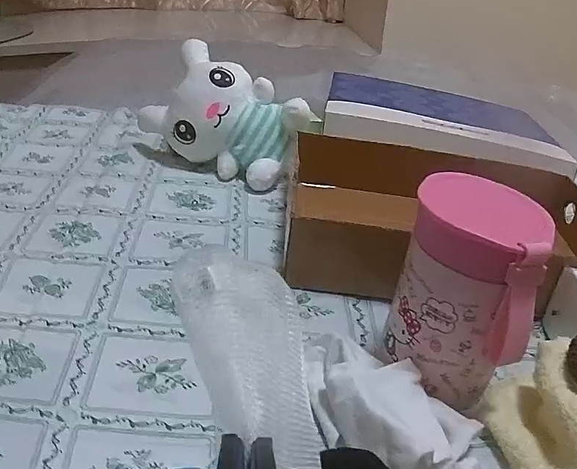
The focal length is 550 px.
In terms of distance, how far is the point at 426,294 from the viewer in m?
0.325

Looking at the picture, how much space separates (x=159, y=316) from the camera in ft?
1.286

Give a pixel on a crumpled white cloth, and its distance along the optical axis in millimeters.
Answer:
(383, 400), 297 millimeters

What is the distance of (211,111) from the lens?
59.1 centimetres

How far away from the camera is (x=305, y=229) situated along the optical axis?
418 millimetres

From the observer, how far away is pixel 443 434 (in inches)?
11.58

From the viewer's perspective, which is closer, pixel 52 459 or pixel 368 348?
pixel 52 459

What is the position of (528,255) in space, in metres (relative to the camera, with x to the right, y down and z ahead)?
(0.132, 0.008, 0.281)

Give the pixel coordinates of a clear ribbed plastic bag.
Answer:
(243,333)

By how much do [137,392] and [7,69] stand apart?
1400 millimetres

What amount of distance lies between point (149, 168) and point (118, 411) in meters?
0.365

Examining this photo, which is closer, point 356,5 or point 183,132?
point 183,132

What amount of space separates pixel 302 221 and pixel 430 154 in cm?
25.5

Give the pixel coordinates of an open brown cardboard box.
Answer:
(383, 216)

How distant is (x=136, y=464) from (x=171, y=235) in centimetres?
25.4

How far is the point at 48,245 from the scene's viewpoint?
454mm

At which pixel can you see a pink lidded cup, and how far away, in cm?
(475, 282), 30.3 cm

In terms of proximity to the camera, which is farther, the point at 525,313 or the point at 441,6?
the point at 441,6

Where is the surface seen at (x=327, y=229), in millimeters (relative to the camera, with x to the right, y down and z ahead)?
(29, -4, 415)

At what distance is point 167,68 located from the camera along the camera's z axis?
3.386 ft

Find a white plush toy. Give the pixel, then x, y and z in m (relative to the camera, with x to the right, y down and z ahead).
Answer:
[224, 116], at (-0.068, -0.131, 0.594)

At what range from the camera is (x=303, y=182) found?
0.620 meters
